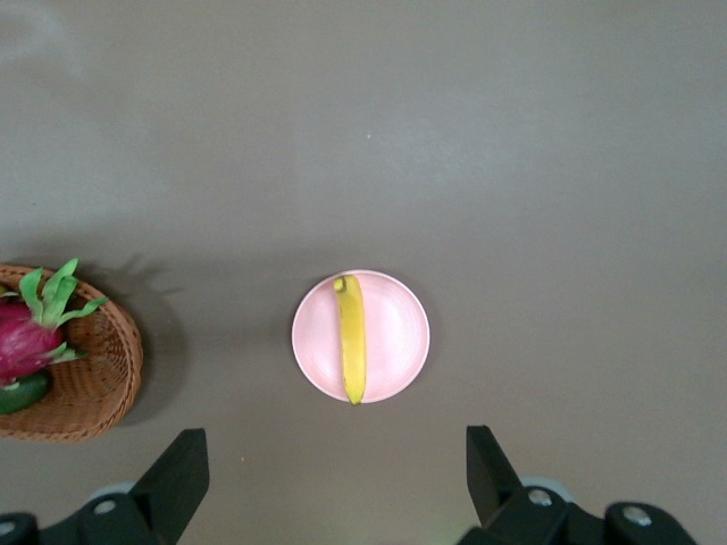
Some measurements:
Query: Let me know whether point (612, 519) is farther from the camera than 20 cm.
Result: No.
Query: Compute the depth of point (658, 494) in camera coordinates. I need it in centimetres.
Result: 70.1 cm.
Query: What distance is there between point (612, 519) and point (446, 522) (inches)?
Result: 28.1 in.
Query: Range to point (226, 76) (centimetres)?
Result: 59.0 cm.
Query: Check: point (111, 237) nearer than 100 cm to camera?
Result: Yes.
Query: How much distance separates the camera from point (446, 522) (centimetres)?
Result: 71.0 cm.
